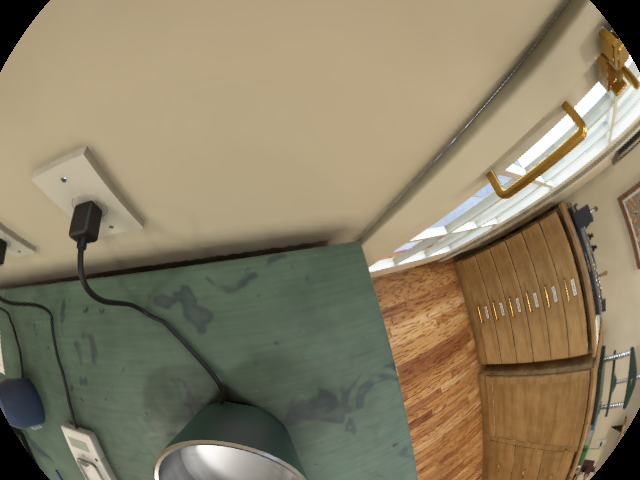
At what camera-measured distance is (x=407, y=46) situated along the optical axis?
8.6cm

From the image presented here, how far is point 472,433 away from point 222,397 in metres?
1.914

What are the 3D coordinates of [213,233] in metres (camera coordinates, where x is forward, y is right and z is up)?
(0.249, -0.133, 0.008)

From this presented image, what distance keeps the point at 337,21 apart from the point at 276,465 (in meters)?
0.351

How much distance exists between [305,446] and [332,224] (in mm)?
314

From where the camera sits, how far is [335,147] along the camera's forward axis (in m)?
0.167

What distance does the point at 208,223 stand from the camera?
0.224m

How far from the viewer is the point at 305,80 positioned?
0.339 ft

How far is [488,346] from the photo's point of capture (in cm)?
102.6

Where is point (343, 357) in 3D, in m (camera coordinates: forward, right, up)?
(0.246, 0.030, -0.148)

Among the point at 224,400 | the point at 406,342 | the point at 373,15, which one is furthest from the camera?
the point at 406,342

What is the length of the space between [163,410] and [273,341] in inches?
7.13

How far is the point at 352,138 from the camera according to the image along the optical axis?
0.527ft

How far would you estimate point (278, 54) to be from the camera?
0.273 ft

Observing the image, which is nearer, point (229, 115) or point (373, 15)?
point (373, 15)

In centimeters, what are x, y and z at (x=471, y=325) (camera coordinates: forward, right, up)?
(120.4, 107.7, -60.8)

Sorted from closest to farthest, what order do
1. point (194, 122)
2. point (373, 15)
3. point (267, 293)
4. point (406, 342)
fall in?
point (373, 15)
point (194, 122)
point (267, 293)
point (406, 342)

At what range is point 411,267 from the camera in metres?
1.260

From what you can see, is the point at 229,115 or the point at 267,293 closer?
the point at 229,115

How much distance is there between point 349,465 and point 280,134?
0.391 m

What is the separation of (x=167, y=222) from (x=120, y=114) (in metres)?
0.141

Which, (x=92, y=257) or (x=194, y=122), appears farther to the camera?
(x=92, y=257)

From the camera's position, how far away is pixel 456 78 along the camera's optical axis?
0.354ft
